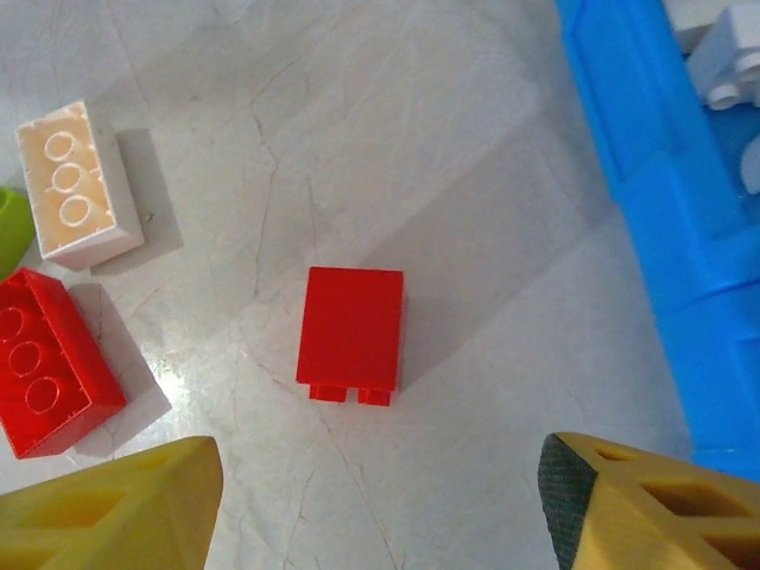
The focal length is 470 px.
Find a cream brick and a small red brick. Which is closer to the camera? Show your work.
Cream brick: pixel (74, 184), depth ≈ 18.7 cm
Small red brick: pixel (350, 330), depth ≈ 14.8 cm
Compare the depths: 14.8 < 18.7
Closer: small red brick
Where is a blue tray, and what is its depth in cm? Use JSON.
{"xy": [647, 202], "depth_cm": 13.9}
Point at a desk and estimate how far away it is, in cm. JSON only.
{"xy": [356, 143], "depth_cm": 20.1}
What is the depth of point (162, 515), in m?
0.070
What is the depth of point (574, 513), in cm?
8.0
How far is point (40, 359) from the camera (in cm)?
16.5
